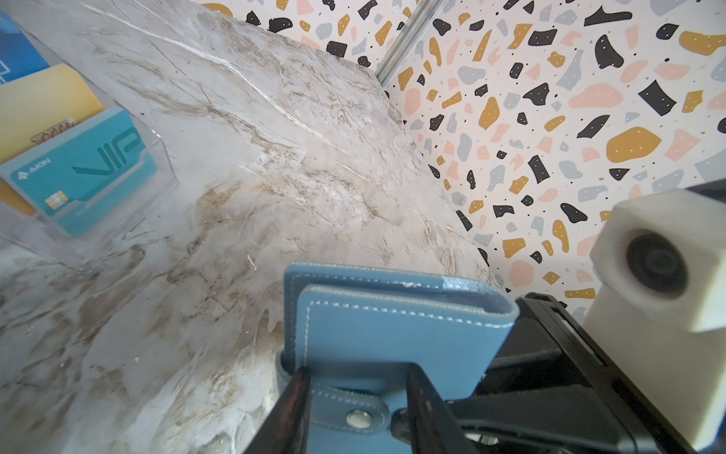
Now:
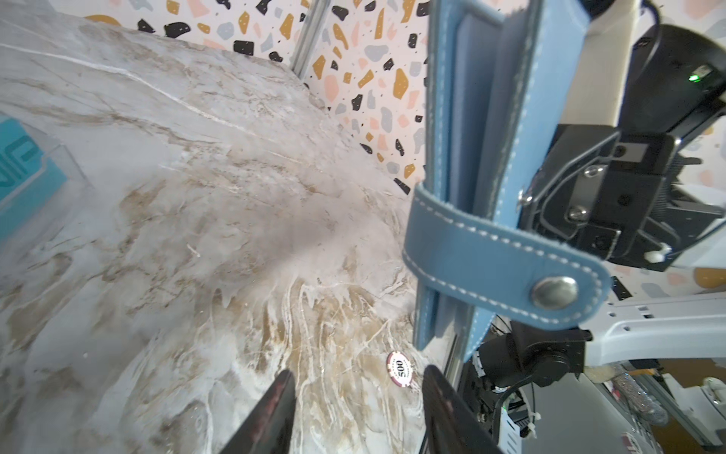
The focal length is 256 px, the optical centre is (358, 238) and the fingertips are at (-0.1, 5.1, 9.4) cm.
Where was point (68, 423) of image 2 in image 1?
[107, 430]
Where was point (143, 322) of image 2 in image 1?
[192, 333]
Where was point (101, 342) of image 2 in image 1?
[152, 348]
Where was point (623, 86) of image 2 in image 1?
out of view
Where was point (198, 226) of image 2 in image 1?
[261, 236]
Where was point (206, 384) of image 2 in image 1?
[236, 416]
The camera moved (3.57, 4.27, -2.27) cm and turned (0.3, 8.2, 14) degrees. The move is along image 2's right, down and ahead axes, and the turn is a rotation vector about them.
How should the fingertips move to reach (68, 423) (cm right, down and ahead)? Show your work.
Same point in image 1: (107, 430)
Lens distortion: small
Without the rotation = (107, 430) rotated by (-0.3, -8.2, -14) degrees = (90, 532)
Parallax in y = 532 - 423 = 109 px
Pixels from centre = 532 - 238 = 294 px
Depth = (focal length · move down - pixels from centre · move ahead) / parallax = (256 · 4.27 - 294 · (-2.27)) / 109 = (1093.12 - (-667.38)) / 109 = 1760.5 / 109 = 16.2 cm
Right of the camera ≈ -18.4 cm
Down from the camera ≈ 11.0 cm
Offset = (right, down, depth) - fingertips = (-18.4, 11.0, 16.2) - (-0.1, 5.1, 9.4) = (-18.3, 5.9, 6.8) cm
Is that point where the fingertips would close? no
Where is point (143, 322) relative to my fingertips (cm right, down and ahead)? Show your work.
Same point in image 1: (192, 333)
Lens distortion: small
Without the rotation = (192, 333) rotated by (-0.3, -8.2, -14) degrees = (167, 391)
Parallax in y = 391 - 322 = 69 px
Pixels from centre = 391 - 238 = 153 px
Depth = (focal length · move down - pixels from centre · move ahead) / parallax = (256 · 4.27 - 153 · (-2.27)) / 69 = (1093.12 - (-347.31)) / 69 = 1440.43 / 69 = 20.9 cm
Right of the camera ≈ -17.6 cm
Down from the camera ≈ 6.4 cm
Offset = (right, down, depth) - fingertips = (-17.6, 6.4, 20.9) - (-0.1, 5.1, 9.4) = (-17.5, 1.3, 11.5) cm
Is that point where the fingertips would close? no
